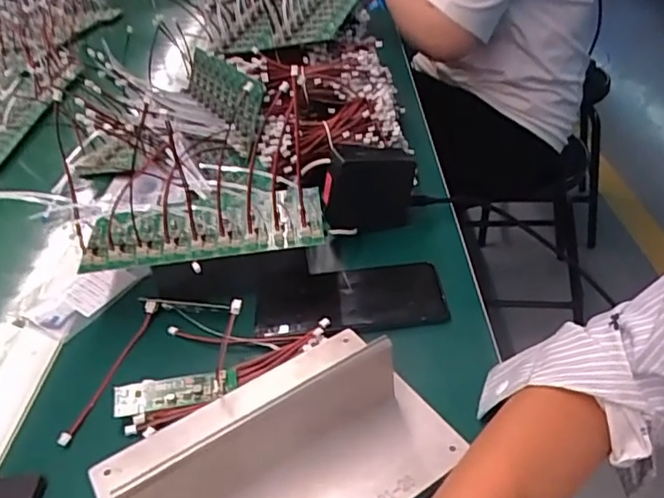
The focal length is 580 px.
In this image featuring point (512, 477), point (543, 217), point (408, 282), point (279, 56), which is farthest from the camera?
point (543, 217)

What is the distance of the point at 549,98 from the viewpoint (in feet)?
3.223

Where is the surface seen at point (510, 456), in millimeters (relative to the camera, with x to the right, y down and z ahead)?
(100, 116, 319)

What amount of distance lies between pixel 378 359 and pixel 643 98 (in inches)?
96.17

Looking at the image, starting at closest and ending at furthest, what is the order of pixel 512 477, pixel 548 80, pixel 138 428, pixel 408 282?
pixel 512 477 < pixel 138 428 < pixel 408 282 < pixel 548 80

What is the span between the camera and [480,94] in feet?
3.240

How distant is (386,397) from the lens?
38.3 cm

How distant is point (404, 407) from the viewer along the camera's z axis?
1.290 feet

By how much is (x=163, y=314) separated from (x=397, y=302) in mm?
194

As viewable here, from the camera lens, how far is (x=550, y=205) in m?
1.394

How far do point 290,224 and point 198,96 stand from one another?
284 mm

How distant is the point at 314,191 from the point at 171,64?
510mm

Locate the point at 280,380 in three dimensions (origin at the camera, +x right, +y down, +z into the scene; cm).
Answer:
(-3.7, 9.5, 42.2)

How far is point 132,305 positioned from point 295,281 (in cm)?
13.8

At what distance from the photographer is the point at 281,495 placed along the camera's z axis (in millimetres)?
346

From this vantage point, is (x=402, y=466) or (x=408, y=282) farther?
(x=408, y=282)

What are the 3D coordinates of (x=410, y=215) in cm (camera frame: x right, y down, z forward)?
(7.7, -3.3, 56.6)

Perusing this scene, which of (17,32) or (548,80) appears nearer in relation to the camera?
(548,80)

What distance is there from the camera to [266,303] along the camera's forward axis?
0.497 metres

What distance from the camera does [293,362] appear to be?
1.415 feet

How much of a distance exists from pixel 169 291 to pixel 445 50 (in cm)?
68.0

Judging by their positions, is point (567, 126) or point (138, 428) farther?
point (567, 126)

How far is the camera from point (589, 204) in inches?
57.76
